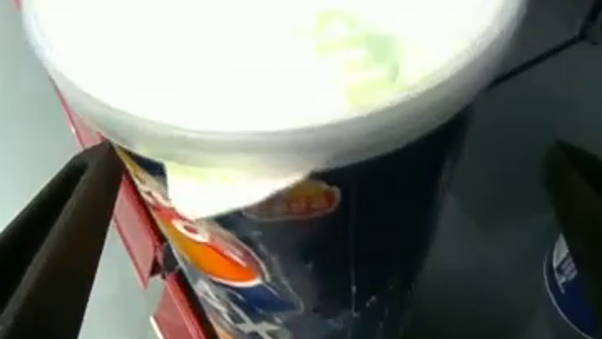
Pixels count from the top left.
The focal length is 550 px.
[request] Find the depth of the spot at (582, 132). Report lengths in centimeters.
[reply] I'd estimate 31.9 centimeters.
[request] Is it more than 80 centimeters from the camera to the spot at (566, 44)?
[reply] No
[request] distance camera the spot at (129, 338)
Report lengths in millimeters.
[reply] Its depth is about 1205 millimeters.
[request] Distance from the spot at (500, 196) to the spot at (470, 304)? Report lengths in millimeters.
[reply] I'd say 66 millimeters.
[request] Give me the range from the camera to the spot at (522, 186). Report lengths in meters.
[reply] The depth is 0.300 meters.
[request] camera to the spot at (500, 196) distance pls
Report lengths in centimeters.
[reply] Estimated at 29.7 centimeters.
